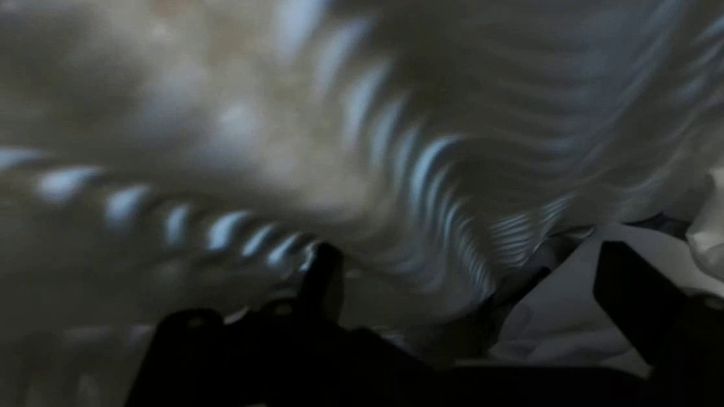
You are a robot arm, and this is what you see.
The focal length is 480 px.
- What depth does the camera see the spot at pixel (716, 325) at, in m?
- 0.101 meters
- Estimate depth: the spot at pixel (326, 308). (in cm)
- 12.6 centimeters
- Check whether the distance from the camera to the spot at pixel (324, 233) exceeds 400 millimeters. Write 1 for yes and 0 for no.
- 0
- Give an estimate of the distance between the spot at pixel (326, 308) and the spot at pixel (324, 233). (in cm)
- 2.7 centimeters
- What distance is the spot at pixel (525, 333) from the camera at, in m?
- 0.297 meters
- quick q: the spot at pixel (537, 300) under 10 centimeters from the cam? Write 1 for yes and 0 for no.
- 0
